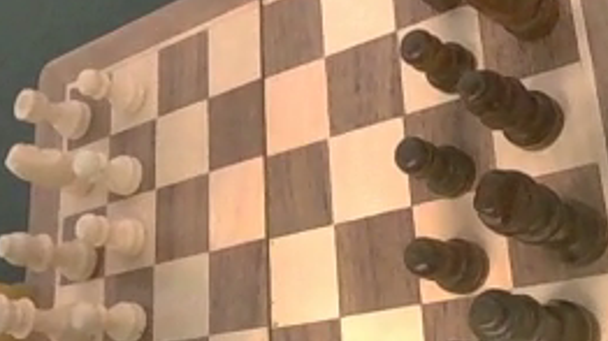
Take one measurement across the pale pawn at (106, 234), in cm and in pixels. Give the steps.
Real size ≈ 2.7 cm
Opposite edges: (75, 230), (144, 239)
Size in the image = √((144 − 75)² + (239 − 230)²) = 70 px
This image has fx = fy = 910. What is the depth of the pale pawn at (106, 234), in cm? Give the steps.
Distance = focal length × real size / size in the image = 910 × 2.7 / 70 = 35.1 cm
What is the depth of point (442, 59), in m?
0.274
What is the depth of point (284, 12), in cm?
34.2
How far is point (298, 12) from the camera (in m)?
0.338
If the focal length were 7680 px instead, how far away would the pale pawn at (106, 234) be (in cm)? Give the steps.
Distance = focal length × real size / size in the image = 7680 × 2.7 / 70 = 296.2 cm
